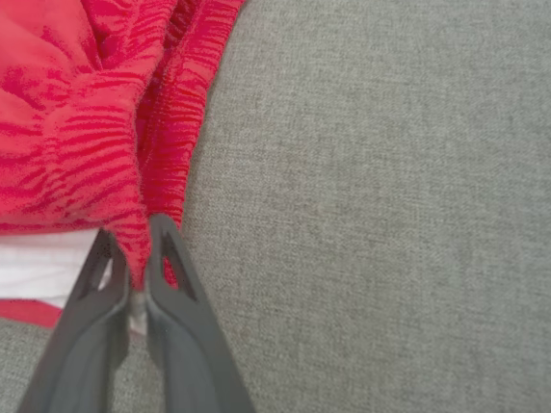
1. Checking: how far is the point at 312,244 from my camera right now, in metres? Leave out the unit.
0.14
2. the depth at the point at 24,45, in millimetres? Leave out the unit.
135
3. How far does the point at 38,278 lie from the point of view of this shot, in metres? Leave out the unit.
0.12
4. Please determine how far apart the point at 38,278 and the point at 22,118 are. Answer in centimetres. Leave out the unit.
4
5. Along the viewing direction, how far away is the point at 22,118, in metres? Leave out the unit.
0.11
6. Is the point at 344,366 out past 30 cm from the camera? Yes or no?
no
